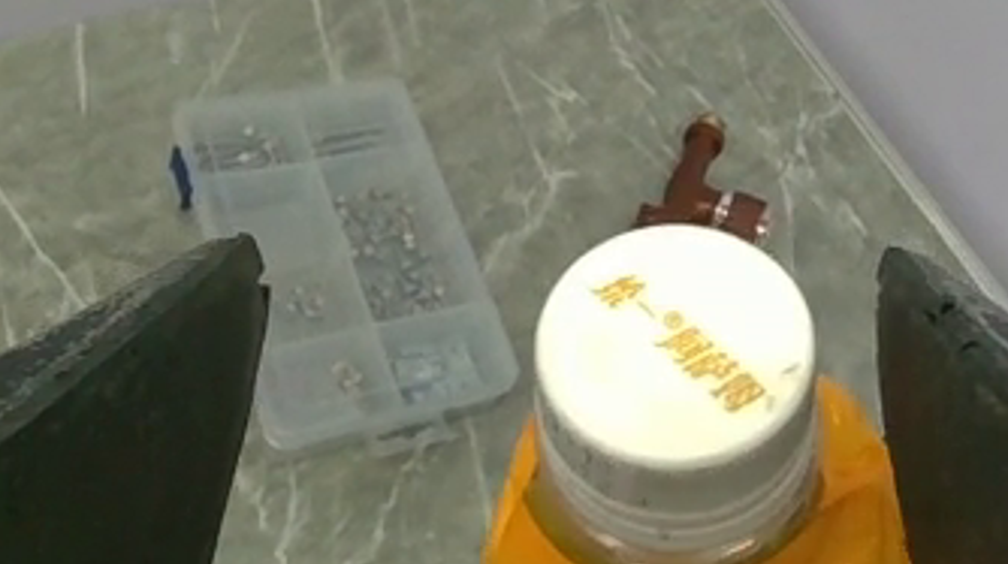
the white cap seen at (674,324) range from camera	14 cm.
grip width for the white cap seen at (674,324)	3 cm.
